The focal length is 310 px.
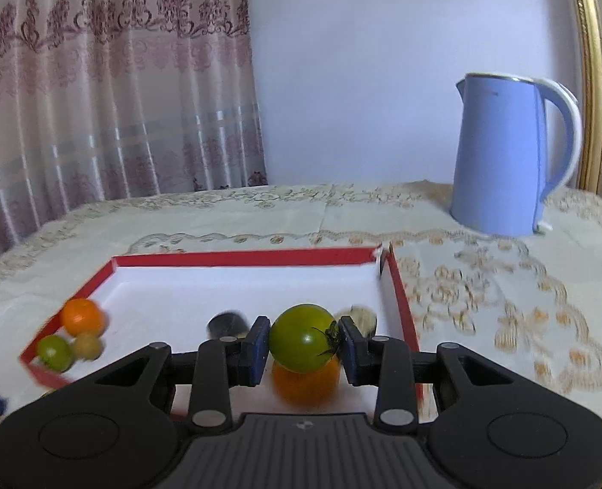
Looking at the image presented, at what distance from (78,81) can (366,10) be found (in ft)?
3.12

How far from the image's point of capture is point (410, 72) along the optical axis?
2.933 ft

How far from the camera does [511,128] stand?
33.8 cm

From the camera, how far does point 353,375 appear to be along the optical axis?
0.304 feet

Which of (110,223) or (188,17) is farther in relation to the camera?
(188,17)

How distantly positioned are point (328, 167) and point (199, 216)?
2.541ft

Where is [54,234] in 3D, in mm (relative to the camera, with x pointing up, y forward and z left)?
(24, 545, 539)

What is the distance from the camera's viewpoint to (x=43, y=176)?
0.71 m

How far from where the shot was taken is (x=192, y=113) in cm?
109.8

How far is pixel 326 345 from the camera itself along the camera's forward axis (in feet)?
0.43

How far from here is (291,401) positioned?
18.3 cm

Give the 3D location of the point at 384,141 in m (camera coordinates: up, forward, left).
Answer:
(0.361, 1.054, -0.290)

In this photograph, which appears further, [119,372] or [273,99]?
[273,99]

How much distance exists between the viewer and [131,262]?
0.34 metres

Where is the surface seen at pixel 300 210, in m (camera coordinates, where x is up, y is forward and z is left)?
(0.055, 0.516, 0.001)

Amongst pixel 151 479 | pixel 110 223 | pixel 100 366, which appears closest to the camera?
pixel 151 479

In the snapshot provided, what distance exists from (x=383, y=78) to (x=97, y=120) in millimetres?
942

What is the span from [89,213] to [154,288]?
18.10 inches

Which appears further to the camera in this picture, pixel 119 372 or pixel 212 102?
pixel 212 102

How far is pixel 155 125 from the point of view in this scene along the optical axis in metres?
0.94

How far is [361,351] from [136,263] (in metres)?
0.32

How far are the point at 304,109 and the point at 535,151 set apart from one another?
3.170ft

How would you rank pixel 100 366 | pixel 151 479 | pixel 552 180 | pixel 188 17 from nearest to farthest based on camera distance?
pixel 151 479 → pixel 100 366 → pixel 552 180 → pixel 188 17
